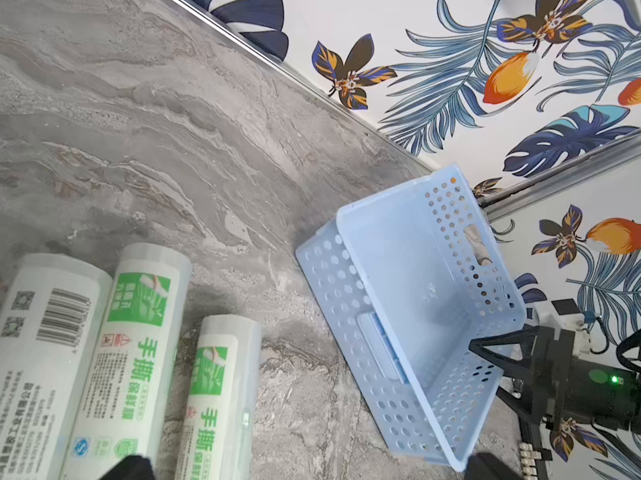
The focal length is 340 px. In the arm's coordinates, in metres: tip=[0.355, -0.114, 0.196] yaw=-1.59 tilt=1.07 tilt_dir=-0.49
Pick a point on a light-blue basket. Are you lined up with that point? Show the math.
Light-blue basket: at (407, 293)
Where the gripper would land, going straight down: (132, 463)
Gap right in the image ≈ 0.319 m
Gap up in the image ≈ 0.197 m
Image right, in the arm's axes = (cos(yaw), sin(yaw)) = (cos(-1.59), sin(-1.59)) = (-0.019, -1.000)
Image up, in the arm's axes = (-sin(yaw), cos(yaw)) = (1.000, -0.019)
Move = gap right × image right + gap up × image up = 0.319 × (-0.019, -1.000) + 0.197 × (1.000, -0.019) = (0.191, -0.323) m
New position = tip + move = (0.355, -0.114) + (0.191, -0.323) = (0.546, -0.437) m
Length of the move = √(0.191² + (-0.323)²) = 0.375 m
Lined up (within 0.02 m)? 0.375 ≥ 0.02, so no
